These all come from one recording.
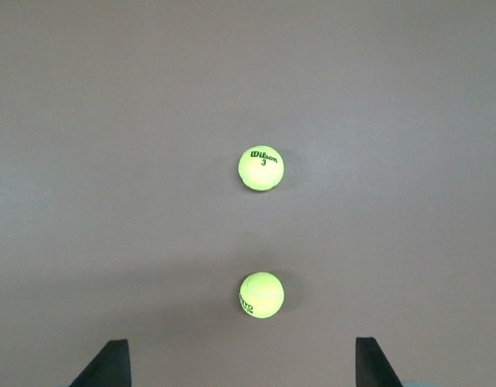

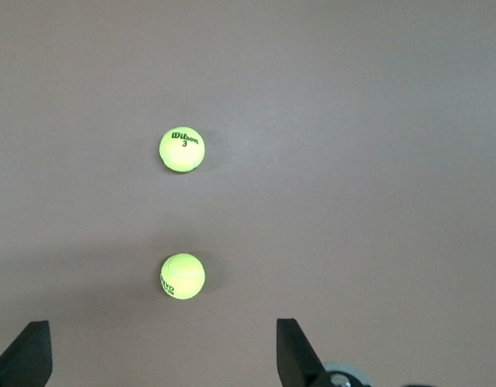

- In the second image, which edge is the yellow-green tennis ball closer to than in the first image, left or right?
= left
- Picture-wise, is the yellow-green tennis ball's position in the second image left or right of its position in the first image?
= left
